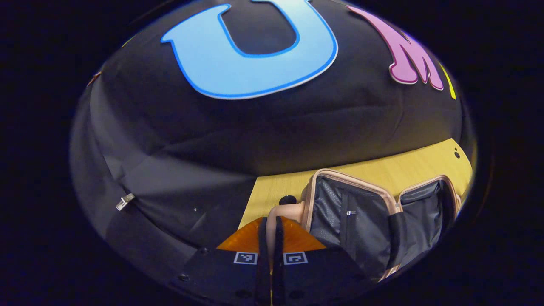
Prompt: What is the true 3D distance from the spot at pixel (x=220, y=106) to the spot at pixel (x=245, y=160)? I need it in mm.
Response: 181 mm

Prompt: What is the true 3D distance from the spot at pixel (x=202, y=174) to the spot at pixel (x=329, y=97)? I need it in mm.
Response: 428 mm

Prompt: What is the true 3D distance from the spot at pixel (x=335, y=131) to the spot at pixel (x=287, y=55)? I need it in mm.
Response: 214 mm

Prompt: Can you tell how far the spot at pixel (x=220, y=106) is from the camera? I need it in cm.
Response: 25.3 cm

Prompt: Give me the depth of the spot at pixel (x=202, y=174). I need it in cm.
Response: 39.8 cm

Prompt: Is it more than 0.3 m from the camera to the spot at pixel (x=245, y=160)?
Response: yep

